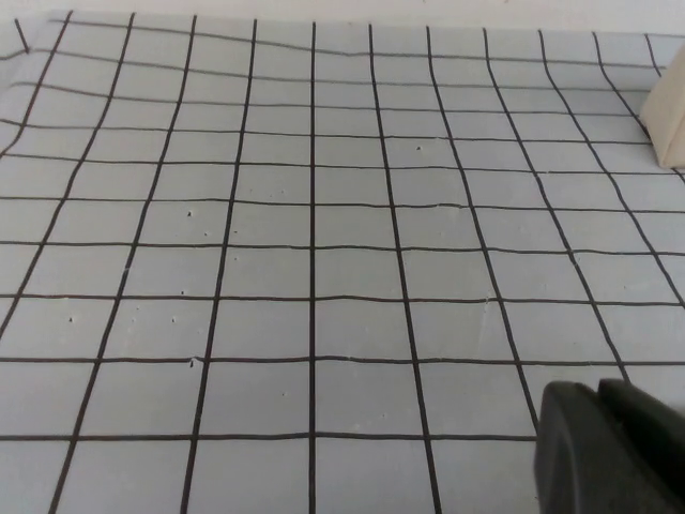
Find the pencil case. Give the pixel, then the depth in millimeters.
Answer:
(669,112), 453 millimeters

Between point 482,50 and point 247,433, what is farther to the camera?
point 482,50

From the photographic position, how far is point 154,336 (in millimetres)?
326

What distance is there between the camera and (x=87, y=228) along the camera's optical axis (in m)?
0.38

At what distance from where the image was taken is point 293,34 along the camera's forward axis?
0.57 m

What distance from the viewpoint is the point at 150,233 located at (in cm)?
38.0

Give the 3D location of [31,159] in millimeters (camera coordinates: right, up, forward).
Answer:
(-197, 72, 421)

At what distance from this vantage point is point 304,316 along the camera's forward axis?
1.125 ft

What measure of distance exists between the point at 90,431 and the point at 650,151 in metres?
0.42

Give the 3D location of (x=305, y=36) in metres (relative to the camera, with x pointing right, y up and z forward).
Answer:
(-0.029, 0.204, 0.567)

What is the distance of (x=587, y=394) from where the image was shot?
10.3 cm

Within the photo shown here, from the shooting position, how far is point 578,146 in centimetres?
48.3

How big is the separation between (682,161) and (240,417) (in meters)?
0.36

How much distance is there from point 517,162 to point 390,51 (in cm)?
17.0

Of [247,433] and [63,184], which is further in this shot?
[63,184]

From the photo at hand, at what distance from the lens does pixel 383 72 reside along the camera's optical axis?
21.14 inches

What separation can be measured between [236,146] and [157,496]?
0.839 feet
